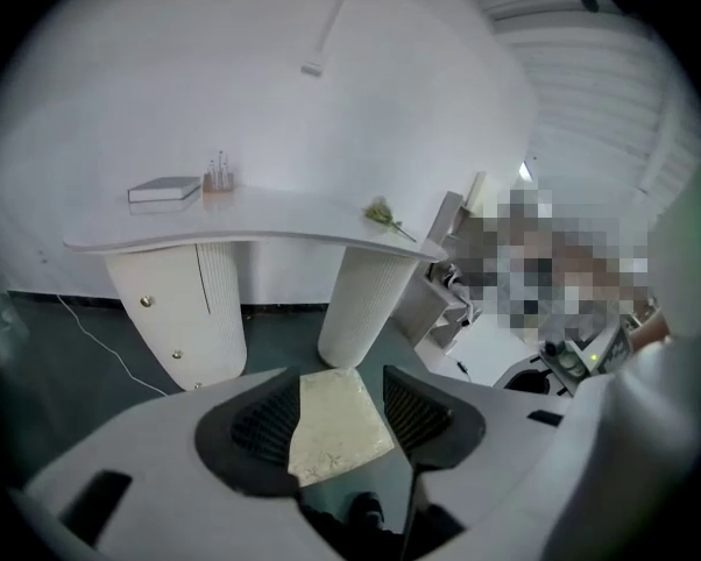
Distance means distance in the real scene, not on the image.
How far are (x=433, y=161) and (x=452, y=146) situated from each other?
0.641ft

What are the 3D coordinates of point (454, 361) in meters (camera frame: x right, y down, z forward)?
(1.120, 0.861, 1.637)

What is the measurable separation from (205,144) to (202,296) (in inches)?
25.07

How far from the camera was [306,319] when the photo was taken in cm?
120.2

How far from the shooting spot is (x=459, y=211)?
1.206m

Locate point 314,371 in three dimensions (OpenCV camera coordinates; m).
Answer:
(-0.195, 0.510, 0.898)

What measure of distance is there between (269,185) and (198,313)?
619 millimetres

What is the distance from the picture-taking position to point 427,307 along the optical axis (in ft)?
4.357

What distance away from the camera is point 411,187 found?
3.255 feet

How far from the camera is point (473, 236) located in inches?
54.80

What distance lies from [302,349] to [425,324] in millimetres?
974

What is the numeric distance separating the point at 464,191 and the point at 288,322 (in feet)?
5.338

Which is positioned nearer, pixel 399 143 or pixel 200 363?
pixel 200 363

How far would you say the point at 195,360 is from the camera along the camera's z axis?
0.492 meters

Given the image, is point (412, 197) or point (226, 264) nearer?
point (226, 264)

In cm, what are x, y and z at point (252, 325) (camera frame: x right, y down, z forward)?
(-62.6, 28.7, 100.9)

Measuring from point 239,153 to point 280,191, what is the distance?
255 millimetres

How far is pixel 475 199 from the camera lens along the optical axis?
1.166 m

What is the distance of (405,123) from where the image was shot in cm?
73.8

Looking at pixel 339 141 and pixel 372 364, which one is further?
pixel 372 364

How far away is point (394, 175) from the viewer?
903mm

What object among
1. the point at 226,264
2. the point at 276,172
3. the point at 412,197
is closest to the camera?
the point at 226,264

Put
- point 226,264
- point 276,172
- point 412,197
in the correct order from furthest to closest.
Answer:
point 412,197, point 276,172, point 226,264
